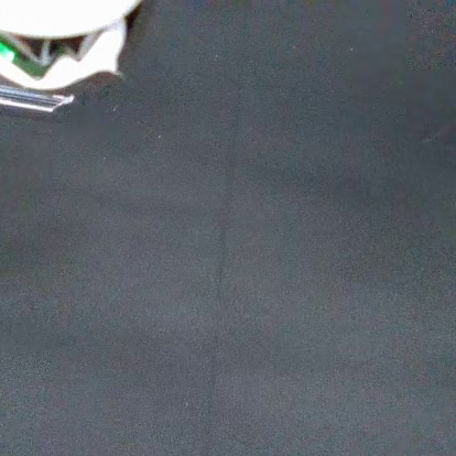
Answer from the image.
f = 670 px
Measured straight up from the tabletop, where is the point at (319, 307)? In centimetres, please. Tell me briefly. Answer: The point at (319, 307) is 0.0 centimetres above the tabletop.
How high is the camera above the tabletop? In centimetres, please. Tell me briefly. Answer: The camera is 28.1 centimetres above the tabletop.
